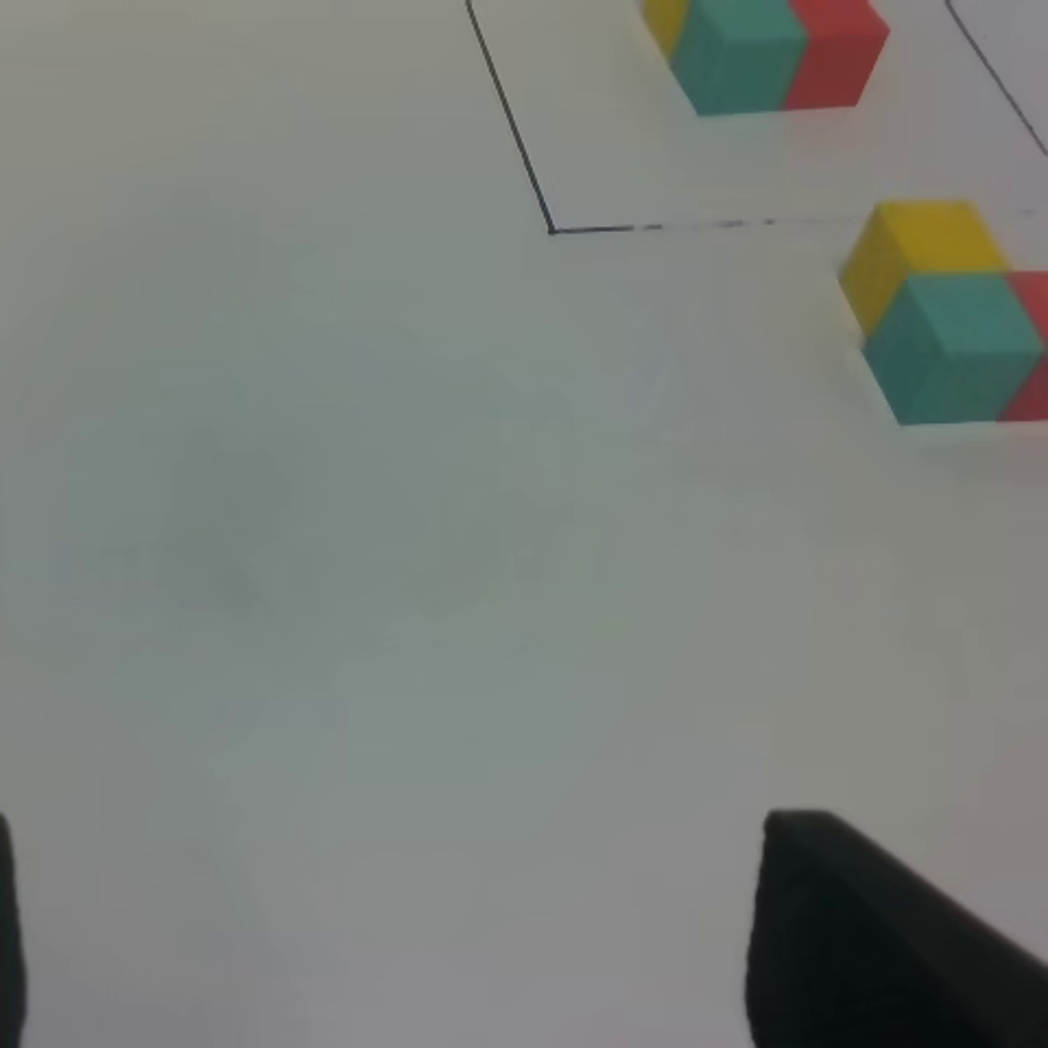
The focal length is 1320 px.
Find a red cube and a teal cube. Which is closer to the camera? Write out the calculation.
Red cube: pixel (841, 38), depth ≈ 56.2 cm
Teal cube: pixel (953, 350), depth ≈ 45.7 cm
Compare the depths: 45.7 < 56.2
Closer to the camera: teal cube
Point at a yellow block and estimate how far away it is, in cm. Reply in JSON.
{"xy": [909, 239], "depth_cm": 48.9}
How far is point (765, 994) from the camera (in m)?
0.120
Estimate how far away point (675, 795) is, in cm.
38.3
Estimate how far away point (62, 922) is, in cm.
34.4
